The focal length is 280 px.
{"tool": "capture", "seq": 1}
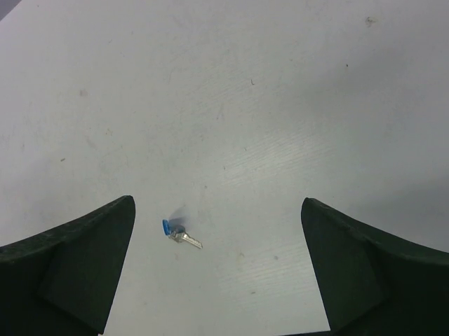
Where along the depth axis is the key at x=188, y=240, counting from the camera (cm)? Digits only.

39

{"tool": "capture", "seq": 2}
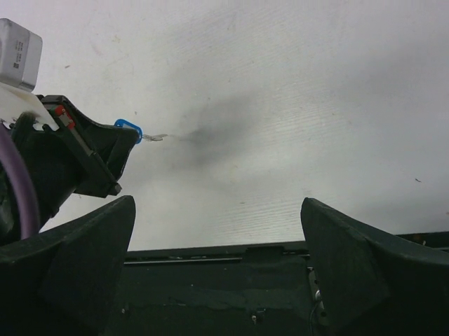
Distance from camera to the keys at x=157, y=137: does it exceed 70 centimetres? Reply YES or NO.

NO

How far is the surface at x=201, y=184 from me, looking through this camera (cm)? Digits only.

40

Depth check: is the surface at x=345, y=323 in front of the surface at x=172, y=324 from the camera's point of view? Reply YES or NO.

YES

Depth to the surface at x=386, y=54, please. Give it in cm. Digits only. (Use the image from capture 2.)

29

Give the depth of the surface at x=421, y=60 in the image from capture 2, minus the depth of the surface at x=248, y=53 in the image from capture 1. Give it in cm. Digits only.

-8

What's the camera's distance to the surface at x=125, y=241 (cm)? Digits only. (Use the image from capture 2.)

13

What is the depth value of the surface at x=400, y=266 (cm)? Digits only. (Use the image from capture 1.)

7

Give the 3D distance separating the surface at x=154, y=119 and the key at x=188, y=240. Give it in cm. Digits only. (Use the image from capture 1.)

19

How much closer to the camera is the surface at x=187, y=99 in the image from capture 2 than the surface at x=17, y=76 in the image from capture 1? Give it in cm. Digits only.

18

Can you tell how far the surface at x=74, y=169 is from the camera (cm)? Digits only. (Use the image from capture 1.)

49

